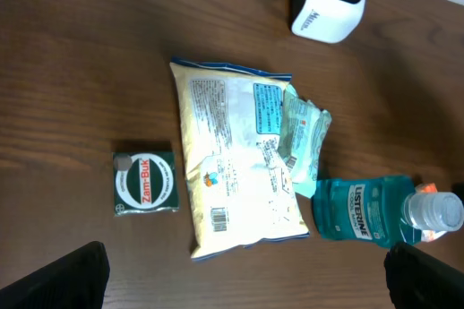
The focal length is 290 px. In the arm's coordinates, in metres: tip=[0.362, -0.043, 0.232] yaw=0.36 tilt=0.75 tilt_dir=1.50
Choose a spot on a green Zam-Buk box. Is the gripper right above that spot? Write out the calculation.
Green Zam-Buk box: pixel (142, 182)
Spot straight below the gripper: (162, 229)
Error right in the image ≈ -0.025 m
Error up in the image ≈ 0.047 m
Image right, in the arm's axes = (cos(yaw), sin(yaw)) = (cos(0.36), sin(0.36)) = (0.936, 0.352)
Image up, in the arm's axes = (-sin(yaw), cos(yaw)) = (-0.352, 0.936)
Move = error right × image right + error up × image up = -0.025 × (0.936, 0.352) + 0.047 × (-0.352, 0.936) = (-0.040, 0.035) m
Target = tip + move = (0.362, -0.043) + (-0.040, 0.035) = (0.322, -0.008) m
Distance to move = √((-0.040)² + 0.035²) = 0.053 m
Lined up (within 0.02 m)? 0.053 ≥ 0.02, so no
